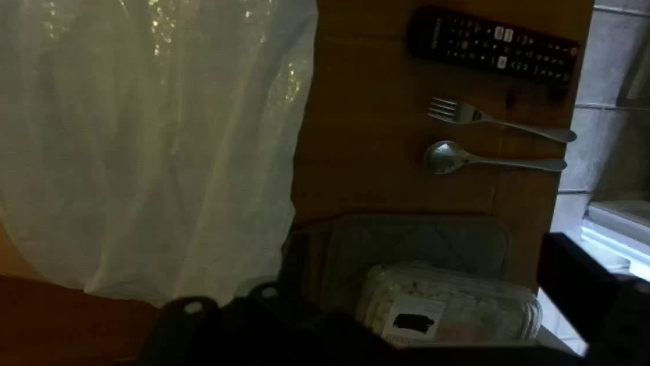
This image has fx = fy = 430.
Find the distance between the spot at <609, 124> and the camera.
Answer: Maybe 1.43 metres.
Find the distance between the spot at <517, 173> and the camera.
Answer: Maybe 0.45 metres.
Find the distance between the spot at <631, 167> and the camera.
Answer: Maybe 1.49 metres.
Find the distance between the spot at <475, 216> and the camera.
Answer: Maybe 0.45 metres.
Find the distance between the spot at <623, 25> and the camera.
Answer: Maybe 1.35 metres.
Find the distance between the spot at <642, 153> and the camera.
Answer: Maybe 1.48 metres.
